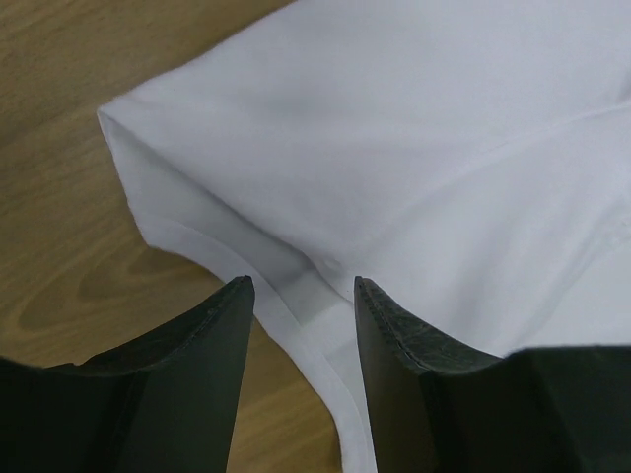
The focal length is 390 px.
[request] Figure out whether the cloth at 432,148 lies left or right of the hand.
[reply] right
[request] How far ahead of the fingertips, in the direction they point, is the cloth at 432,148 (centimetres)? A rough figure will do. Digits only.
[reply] 5
